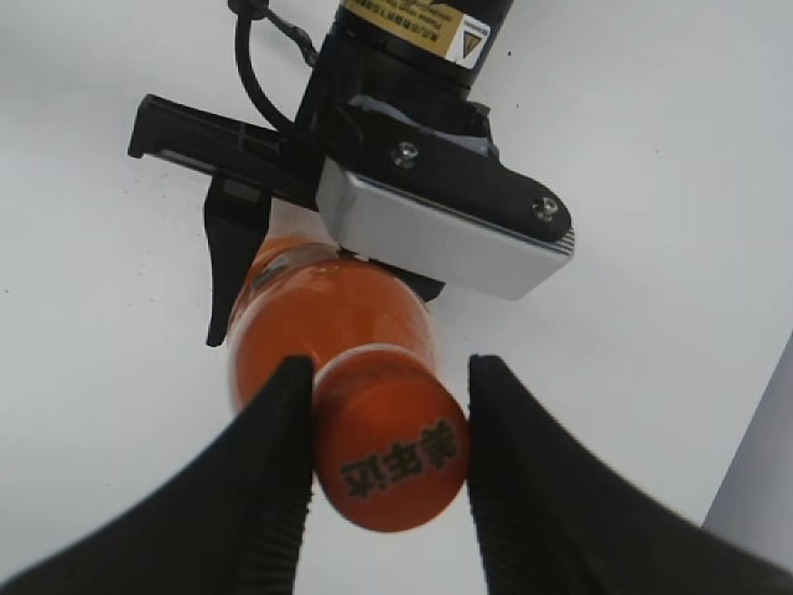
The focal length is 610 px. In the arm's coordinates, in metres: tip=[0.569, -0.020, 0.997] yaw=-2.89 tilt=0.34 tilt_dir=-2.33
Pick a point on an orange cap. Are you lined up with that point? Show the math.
Orange cap: at (389, 454)
Spot straight below the gripper: (393, 403)
Error right in the picture ≈ -0.005 m
Error up in the picture ≈ -0.003 m
Picture right, in the arm's axes = (cos(yaw), sin(yaw)) = (cos(-2.89), sin(-2.89)) = (-0.969, -0.249)
Picture up, in the arm's axes = (-sin(yaw), cos(yaw)) = (0.249, -0.969)
Move = error right · picture right + error up · picture up = -0.005 · (-0.969, -0.249) + (-0.003) · (0.249, -0.969) = (0.004, 0.004) m
Target = tip + move = (0.569, -0.020) + (0.004, 0.004) = (0.573, -0.016) m
Distance to move = √(0.004² + 0.004²) = 0.006 m
Lined up (within 0.02 m)? 0.006 < 0.02, so yes
